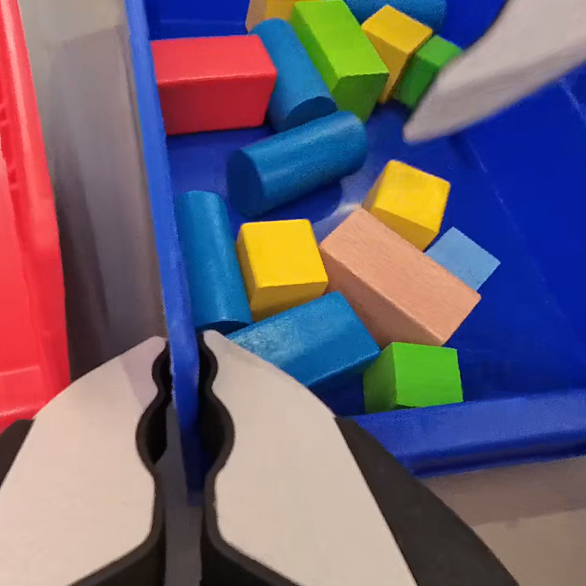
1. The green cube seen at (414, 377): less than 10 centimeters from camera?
no
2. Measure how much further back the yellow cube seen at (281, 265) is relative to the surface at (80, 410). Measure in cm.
10.3 centimeters
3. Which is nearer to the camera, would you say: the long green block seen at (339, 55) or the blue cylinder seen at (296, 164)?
the blue cylinder
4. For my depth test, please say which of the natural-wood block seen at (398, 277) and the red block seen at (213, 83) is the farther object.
the red block
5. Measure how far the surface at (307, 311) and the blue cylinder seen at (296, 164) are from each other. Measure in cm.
7.8 centimeters
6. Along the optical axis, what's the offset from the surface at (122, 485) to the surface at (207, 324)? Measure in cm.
9.7 centimeters
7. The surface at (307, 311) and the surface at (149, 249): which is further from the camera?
the surface at (149, 249)
